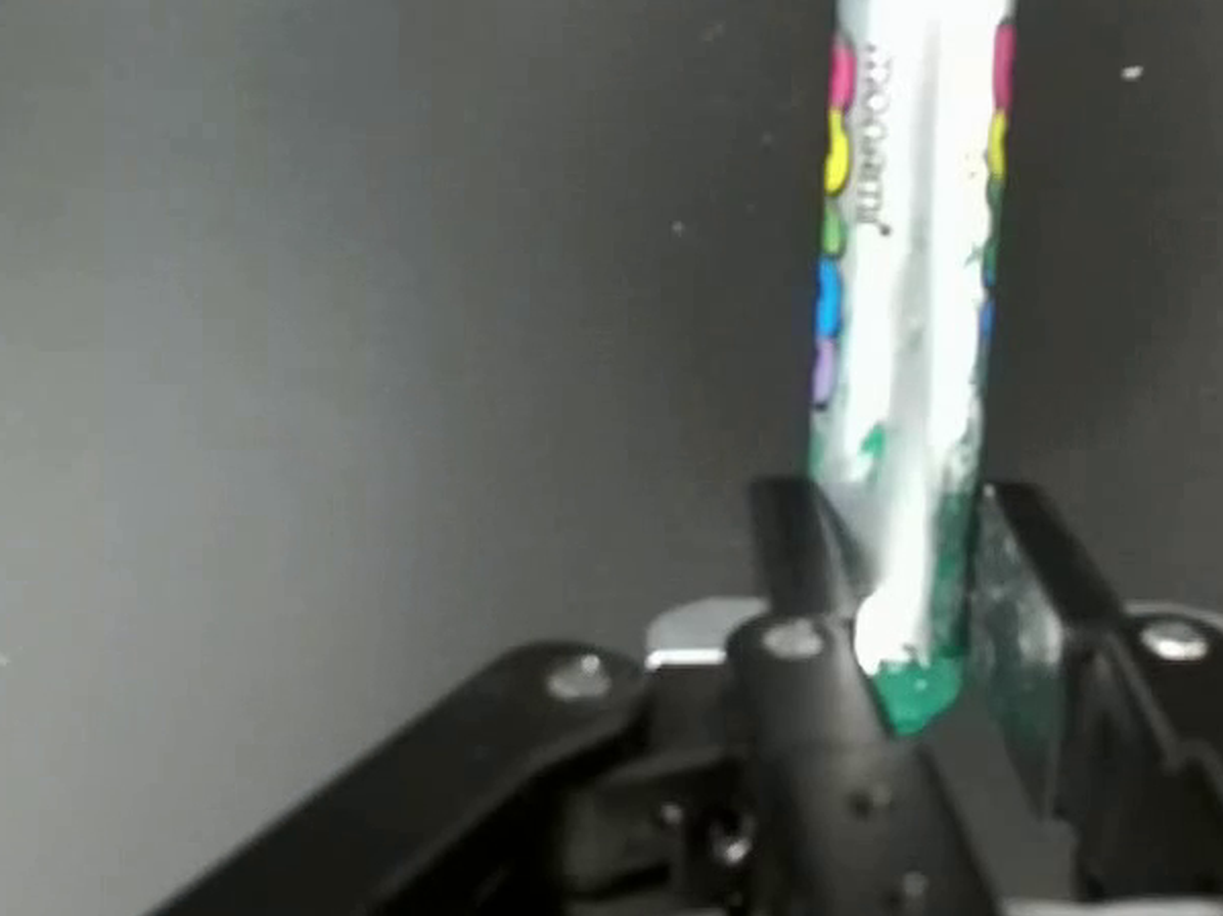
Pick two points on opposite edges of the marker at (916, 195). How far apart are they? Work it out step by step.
True size ≈ 1.8 cm
Edge pixels: (822, 189), (1001, 201)
Size in the image = √((1001 − 822)² + (201 − 189)²) = 179 px
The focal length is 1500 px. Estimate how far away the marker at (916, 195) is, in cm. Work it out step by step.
Distance = focal length × true size ÷ size in the image = 1500 × 1.8 ÷ 179 = 15.1 cm
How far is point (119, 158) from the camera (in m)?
0.175
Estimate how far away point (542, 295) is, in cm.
18.3
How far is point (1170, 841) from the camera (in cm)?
10.8
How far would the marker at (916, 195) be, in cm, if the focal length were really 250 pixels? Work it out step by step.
Distance = focal length × true size ÷ size in the image = 250 × 1.8 ÷ 179 = 2.5 cm
